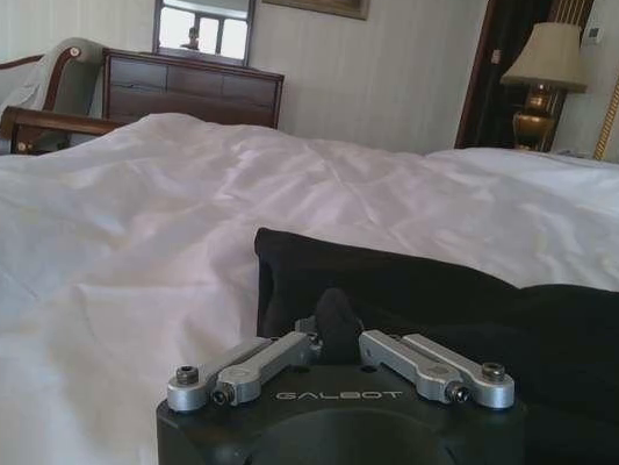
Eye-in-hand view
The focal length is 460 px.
Prompt: Compare the depth of the point at (x=508, y=111) and the point at (x=213, y=129); which is closer to the camera? Tell me briefly.
Response: Going with the point at (x=213, y=129).

Prompt: How far does the camera sit from the point at (x=237, y=323)? Give it in meters. Tell me briefly.
Response: Close to 0.31 m.

Prompt: What is the Euclidean distance between the point at (x=237, y=323) and the point at (x=508, y=111)? Give it in meters. Tell me briefly.
Response: 3.84 m or so.

Prompt: Tell me the distance between the camera and the point at (x=36, y=263). Give it in meters. Tell me briefly.
Response: Roughly 0.33 m.

